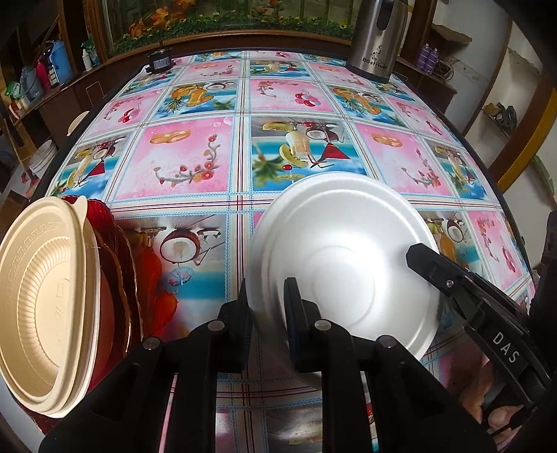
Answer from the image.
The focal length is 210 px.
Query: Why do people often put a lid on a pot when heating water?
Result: A lid keeps the heat in, so the water boils faster.
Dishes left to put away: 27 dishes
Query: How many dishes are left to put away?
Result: There are 27 dishes left to put away.
Query: I'm trying to figure out if the desk at [195, 167] or the white bowl at [345, 251] is closer to the camera. Which? Reply in plain English.
Result: The white bowl is in front.
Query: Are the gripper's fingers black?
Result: Yes, the gripper's fingers are black.
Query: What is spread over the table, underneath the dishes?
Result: A colorful patterned tablecloth
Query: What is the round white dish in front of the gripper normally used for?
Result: Holding food
